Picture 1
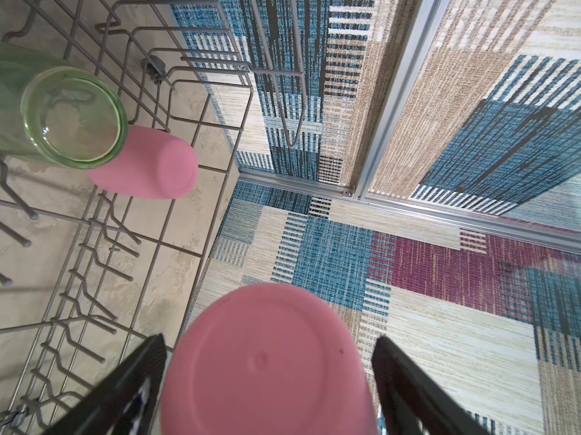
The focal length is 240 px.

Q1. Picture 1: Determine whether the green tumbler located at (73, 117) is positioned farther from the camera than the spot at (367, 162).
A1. No

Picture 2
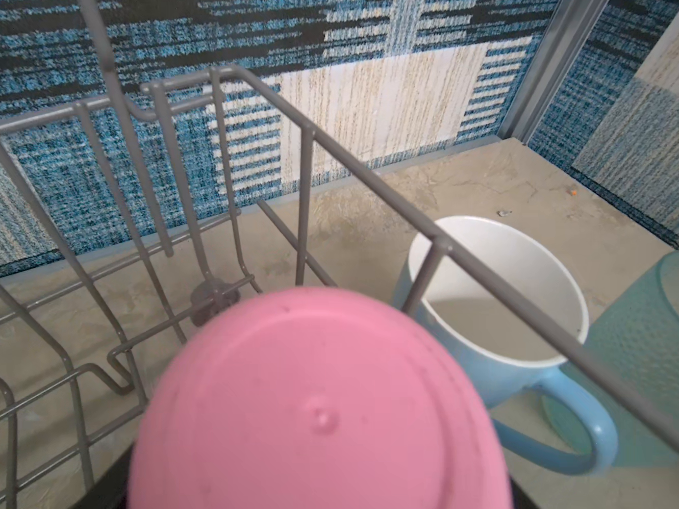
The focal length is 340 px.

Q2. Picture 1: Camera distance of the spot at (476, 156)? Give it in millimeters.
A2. 522 millimeters or so.

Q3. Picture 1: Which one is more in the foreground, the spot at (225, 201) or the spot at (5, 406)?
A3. the spot at (5, 406)

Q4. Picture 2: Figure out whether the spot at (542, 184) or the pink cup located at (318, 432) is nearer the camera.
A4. Closer: the pink cup located at (318, 432)

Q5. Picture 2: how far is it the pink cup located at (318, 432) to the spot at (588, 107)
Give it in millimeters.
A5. Somewhere around 531 millimeters.

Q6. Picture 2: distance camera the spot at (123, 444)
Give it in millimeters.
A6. 87 millimeters or so.

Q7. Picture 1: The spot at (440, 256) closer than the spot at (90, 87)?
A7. No

